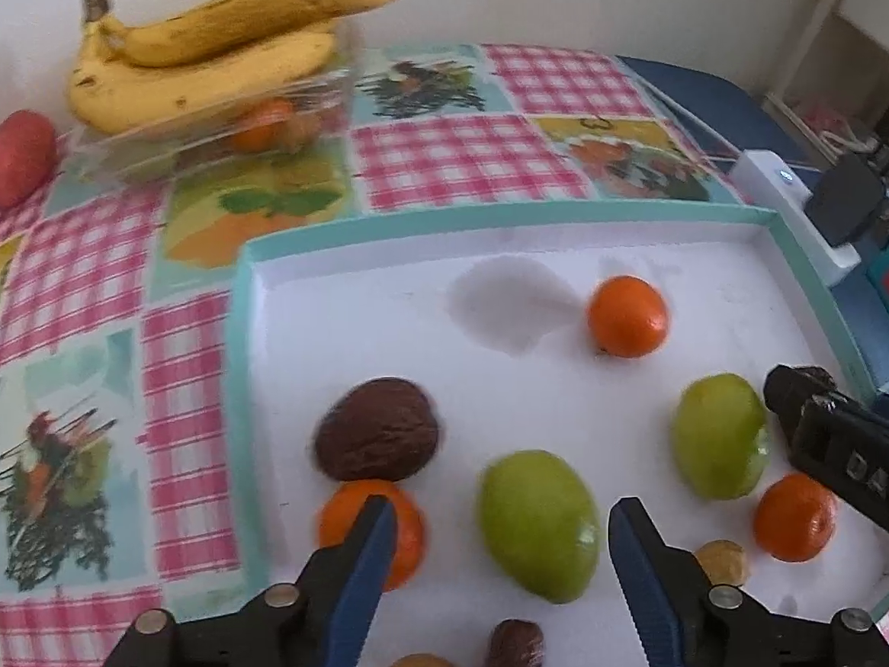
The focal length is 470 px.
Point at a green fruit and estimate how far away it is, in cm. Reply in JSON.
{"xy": [540, 535], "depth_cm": 13.4}
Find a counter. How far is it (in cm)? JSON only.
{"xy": [186, 272], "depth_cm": 18.6}
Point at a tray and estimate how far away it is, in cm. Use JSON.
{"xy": [247, 333], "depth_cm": 15.7}
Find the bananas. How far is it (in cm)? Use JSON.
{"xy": [209, 51], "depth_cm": 18.6}
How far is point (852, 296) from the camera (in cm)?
27.7
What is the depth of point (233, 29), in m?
0.180
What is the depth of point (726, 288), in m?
0.234
